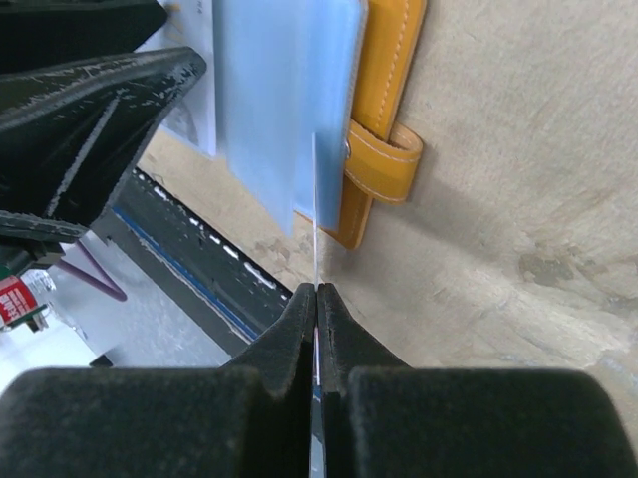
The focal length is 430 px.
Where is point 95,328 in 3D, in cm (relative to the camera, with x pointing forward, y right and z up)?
(66.2, -34.5, -13.8)

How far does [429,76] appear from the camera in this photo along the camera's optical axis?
0.13m

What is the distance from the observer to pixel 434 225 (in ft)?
0.51

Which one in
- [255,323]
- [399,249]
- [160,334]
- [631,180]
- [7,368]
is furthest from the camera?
[7,368]

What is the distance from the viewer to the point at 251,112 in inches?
6.83

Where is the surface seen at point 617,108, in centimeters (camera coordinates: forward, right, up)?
(10.3, 7.2, 3.2)

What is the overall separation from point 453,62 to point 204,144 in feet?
0.40

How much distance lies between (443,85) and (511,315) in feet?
0.27

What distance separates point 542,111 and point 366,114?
53mm

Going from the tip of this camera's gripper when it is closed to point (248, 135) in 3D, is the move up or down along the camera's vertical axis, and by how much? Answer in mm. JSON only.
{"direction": "up", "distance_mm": 61}

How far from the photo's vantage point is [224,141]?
197 mm

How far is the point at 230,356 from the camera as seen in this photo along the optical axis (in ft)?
1.10

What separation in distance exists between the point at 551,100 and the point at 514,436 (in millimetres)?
106

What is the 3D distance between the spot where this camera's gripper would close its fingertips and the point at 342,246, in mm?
50

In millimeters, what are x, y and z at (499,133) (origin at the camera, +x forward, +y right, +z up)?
(125, 52, 30)

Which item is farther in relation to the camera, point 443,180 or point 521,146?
point 443,180

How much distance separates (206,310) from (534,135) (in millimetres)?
261

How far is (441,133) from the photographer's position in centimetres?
13.7

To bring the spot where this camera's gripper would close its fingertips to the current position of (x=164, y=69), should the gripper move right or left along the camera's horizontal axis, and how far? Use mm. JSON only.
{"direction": "left", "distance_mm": 53}

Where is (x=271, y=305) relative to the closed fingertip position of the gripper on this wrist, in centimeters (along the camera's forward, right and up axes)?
(11.1, -2.8, -2.2)

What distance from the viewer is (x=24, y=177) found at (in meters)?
0.14

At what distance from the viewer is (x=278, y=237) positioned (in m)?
0.23

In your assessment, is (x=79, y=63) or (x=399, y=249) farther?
(x=399, y=249)

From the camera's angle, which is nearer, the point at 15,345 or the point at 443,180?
the point at 443,180

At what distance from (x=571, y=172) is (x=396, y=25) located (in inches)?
2.51

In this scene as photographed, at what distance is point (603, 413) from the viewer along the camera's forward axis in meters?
0.03

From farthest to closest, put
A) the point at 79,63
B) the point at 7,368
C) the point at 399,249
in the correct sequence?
the point at 7,368 > the point at 399,249 > the point at 79,63
